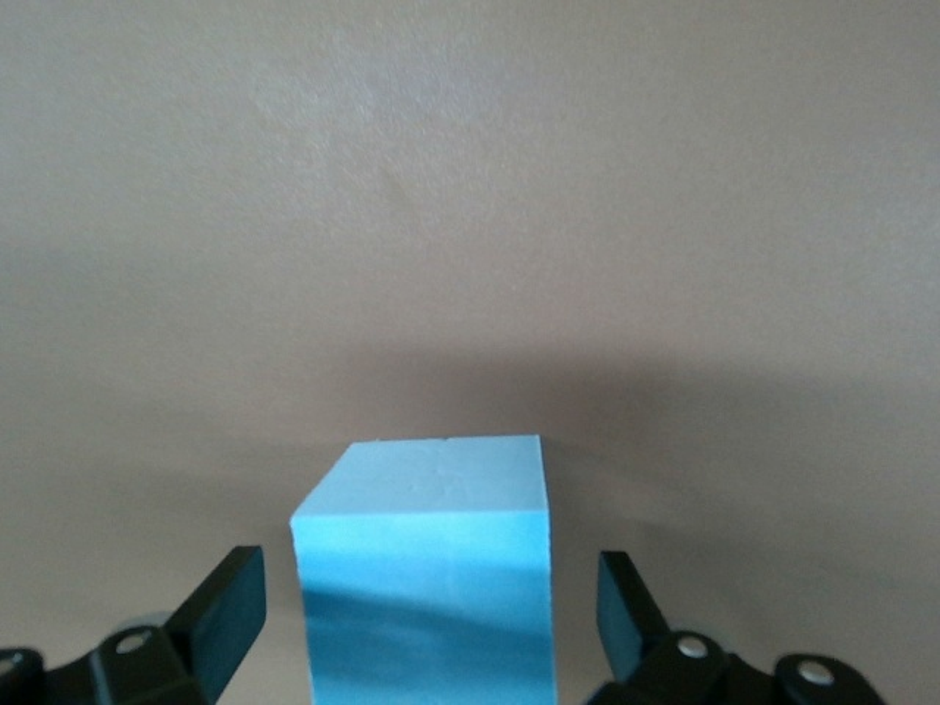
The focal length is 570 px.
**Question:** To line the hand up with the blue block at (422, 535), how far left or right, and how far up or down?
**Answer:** left by 0.1 cm, up by 2.3 cm

